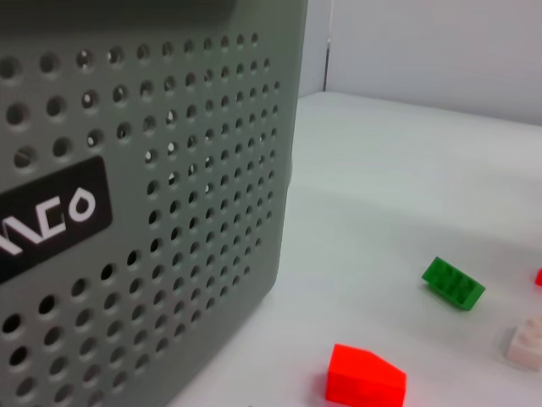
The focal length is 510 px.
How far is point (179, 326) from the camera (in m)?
0.198
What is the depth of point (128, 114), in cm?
14.6
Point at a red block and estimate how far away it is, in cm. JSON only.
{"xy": [362, 381], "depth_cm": 21.4}
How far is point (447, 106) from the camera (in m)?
0.753
